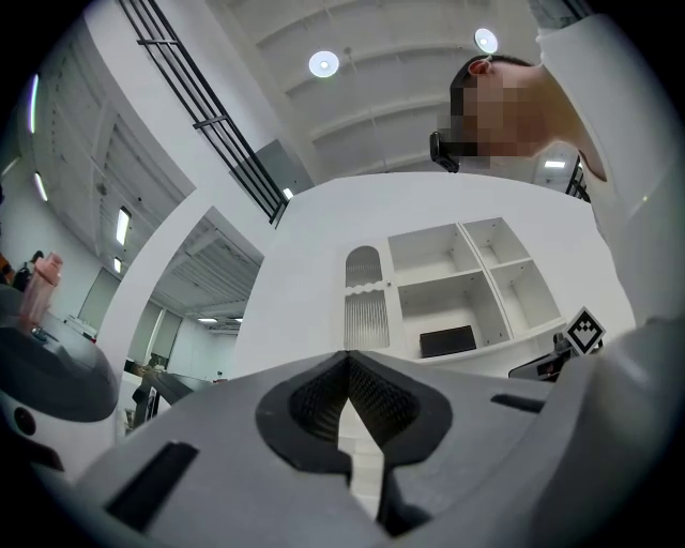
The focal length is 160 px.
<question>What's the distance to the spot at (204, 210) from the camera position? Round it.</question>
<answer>~1.1 m</answer>
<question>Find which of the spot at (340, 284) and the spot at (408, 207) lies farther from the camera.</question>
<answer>the spot at (408, 207)</answer>
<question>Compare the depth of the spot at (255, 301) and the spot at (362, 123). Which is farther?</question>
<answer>the spot at (362, 123)</answer>
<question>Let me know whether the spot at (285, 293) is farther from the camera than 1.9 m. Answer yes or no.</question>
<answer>no</answer>
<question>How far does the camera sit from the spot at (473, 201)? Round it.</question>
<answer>~1.1 m</answer>
